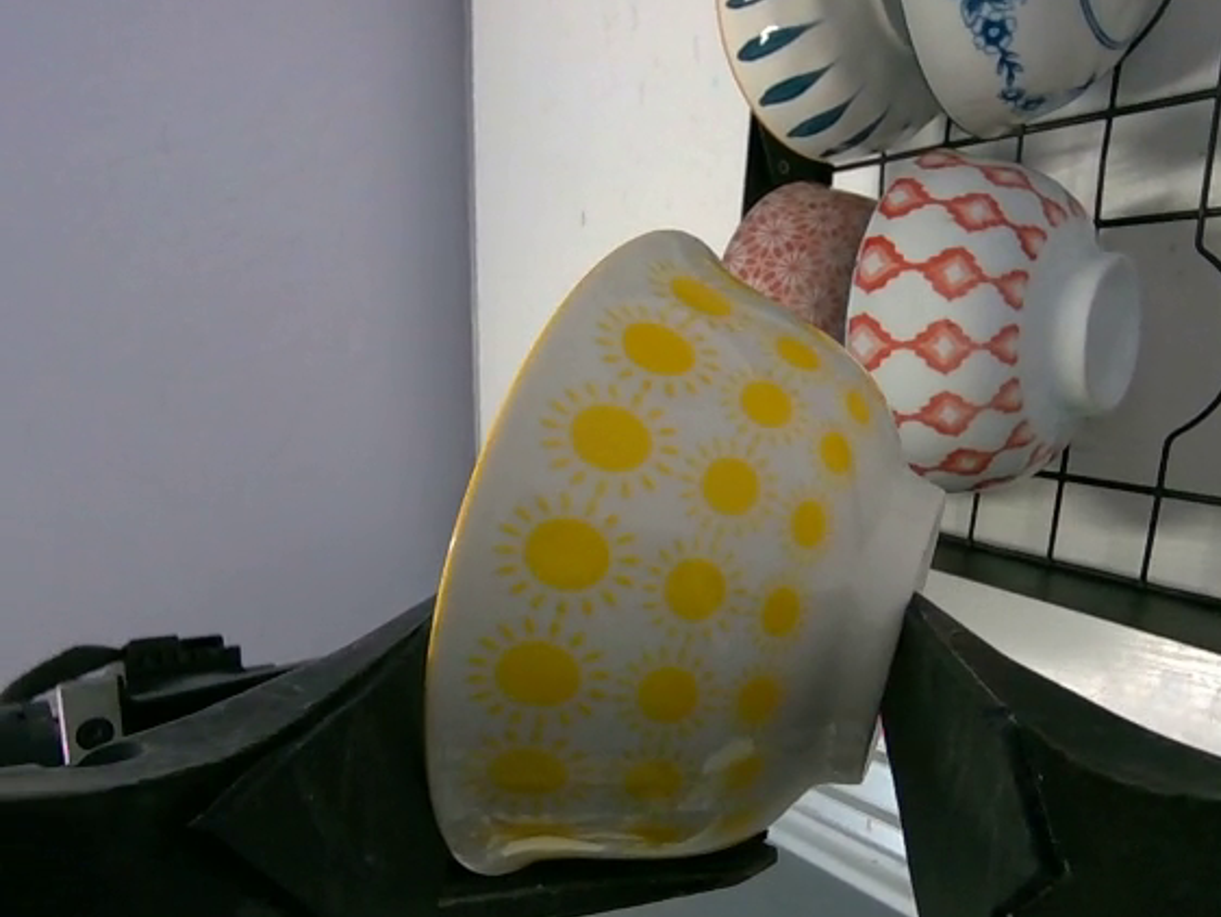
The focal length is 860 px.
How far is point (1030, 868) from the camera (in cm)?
6.7
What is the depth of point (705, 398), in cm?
11.2
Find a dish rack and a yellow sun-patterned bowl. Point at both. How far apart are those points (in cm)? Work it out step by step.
Dish rack: at (1213, 518), depth ≈ 28.2 cm
Yellow sun-patterned bowl: at (691, 542), depth ≈ 10.8 cm
Difference across the image ≈ 16.9 cm
Depth difference = 28.2 - 10.8 = 17.4 cm
Distance = sqrt(difference across the image^2 + depth difference^2) = sqrt(16.9^2 + 17.4^2) = 24.3 cm
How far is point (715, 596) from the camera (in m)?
0.11
